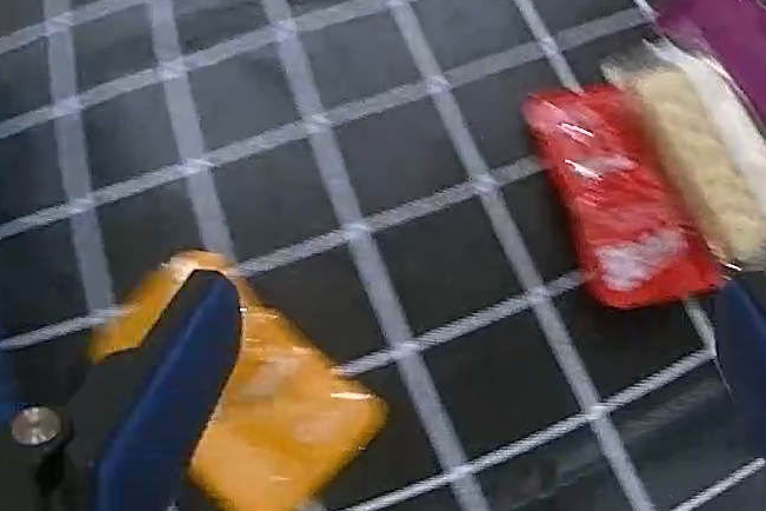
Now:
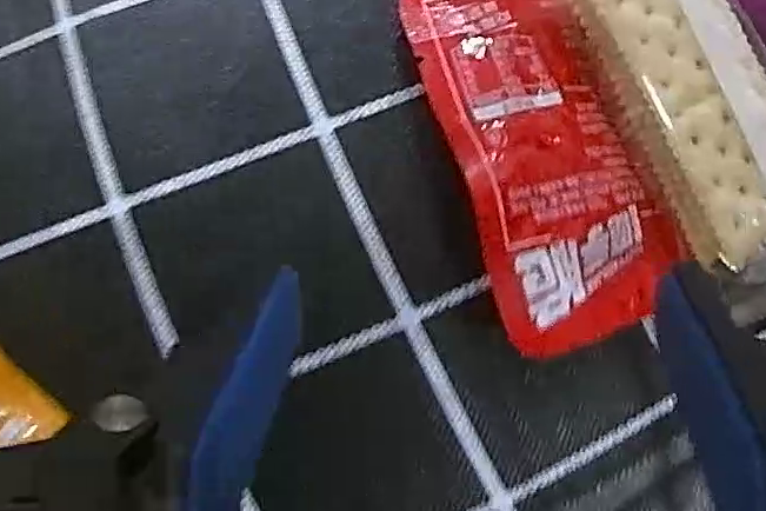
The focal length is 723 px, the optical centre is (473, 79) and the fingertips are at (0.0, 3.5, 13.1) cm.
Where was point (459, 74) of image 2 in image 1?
[563, 147]
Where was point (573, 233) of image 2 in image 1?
[639, 240]
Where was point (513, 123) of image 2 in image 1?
[599, 175]
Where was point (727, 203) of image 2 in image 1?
[736, 221]
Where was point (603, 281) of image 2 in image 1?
[660, 269]
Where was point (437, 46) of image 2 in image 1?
[548, 131]
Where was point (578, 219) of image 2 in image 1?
[642, 232]
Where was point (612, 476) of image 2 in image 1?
[671, 398]
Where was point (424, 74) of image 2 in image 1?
[541, 147]
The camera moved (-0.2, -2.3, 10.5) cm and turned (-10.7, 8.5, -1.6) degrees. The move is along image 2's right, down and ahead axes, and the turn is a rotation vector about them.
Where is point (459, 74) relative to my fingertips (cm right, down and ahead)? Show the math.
Match in image 1: (563, 147)
Lens distortion: small
Corrected for the turn = (563, 147) rotated by (10.7, -8.5, 1.6) degrees = (455, 12)
Shift in y = 12 − 74 = -62 px
Pixels from centre = 12 − 79 = -67 px
Depth = (focal length × move down − pixels from centre × move ahead) / shift = (723 × (-2.3) − (-67) × 10.5) / (-62) = (-1662.9 − (-703.5)) / (-62) = -959.4 / (-62) = 15.5 cm
Right of the camera = (x − centre x) × depth / focal length = (459 − 473) × 15.5 / 723 = -0.3 cm
Down from the camera = (y − centre y) × depth / focal length = (74 − 79) × 15.5 / 723 = -0.1 cm
Offset = (right, down, depth) − fingertips = (-0.3, -0.1, 15.5) − (0.0, 3.5, 13.1) = (-0.3, -3.6, 2.4) cm
If I closed now, would that point be between the fingertips? no
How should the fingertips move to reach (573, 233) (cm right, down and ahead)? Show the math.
Match in image 1: (639, 240)
Lens distortion: small
Corrected for the turn = (639, 240) rotated by (10.7, -8.5, 1.6) degrees = (524, 103)
Shift in y = 103 − 233 = -130 px
Pixels from centre = 103 − 79 = 24 px
Depth = (focal length × move down − pixels from centre × move ahead) / shift = (723 × (-2.3) − 24 × 10.5) / (-130) = (-1662.9 − 252) / (-130) = -1914.9 / (-130) = 14.7 cm
Right of the camera = (x − centre x) × depth / focal length = (573 − 473) × 14.7 / 723 = 2.0 cm
Down from the camera = (y − centre y) × depth / focal length = (233 − 79) × 14.7 / 723 = 3.1 cm
Offset = (right, down, depth) − fingertips = (2.0, 3.1, 14.7) − (0.0, 3.5, 13.1) = (2.0, -0.4, 1.6) cm
If I closed now, would that point be between the fingertips? no
